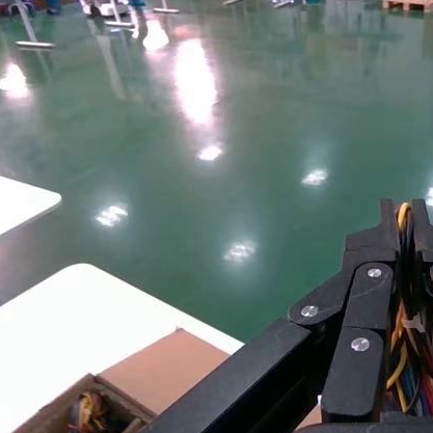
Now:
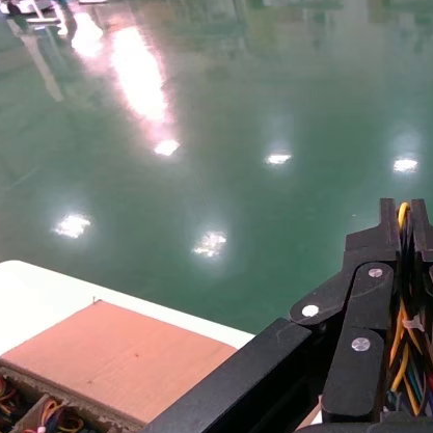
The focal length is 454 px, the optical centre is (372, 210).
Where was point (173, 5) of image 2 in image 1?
[238, 22]
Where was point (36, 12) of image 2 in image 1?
[115, 16]
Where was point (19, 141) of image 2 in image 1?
[82, 136]
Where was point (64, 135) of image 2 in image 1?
[124, 135]
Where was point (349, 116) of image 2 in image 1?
[394, 150]
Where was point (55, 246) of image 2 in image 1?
[105, 243]
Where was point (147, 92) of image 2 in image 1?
[201, 101]
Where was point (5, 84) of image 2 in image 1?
[76, 80]
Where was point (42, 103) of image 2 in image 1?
[106, 102]
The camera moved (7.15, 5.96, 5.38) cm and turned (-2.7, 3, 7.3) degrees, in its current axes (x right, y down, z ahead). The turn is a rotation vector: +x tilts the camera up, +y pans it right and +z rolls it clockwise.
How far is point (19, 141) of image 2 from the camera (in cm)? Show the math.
Match in image 1: (82, 136)
Lens distortion: too large to triangulate
Depth by eye ~ 278.1 cm
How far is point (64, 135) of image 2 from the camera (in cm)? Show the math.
Match in image 1: (124, 135)
Lens distortion: small
Without the rotation = (124, 135) rotated by (2.7, -3, -7.3) degrees = (81, 145)
Parallax in x = 81 - 64 = 17 px
Pixels from centre = 81 - 372 = -291 px
Depth = (focal length * move right - pixels from centre * move ahead) / parallax = (454 * 7.15 - (-291) * 5.38) / 17 = (3246.1 - (-1565.58)) / 17 = 4811.68 / 17 = 283.0 cm
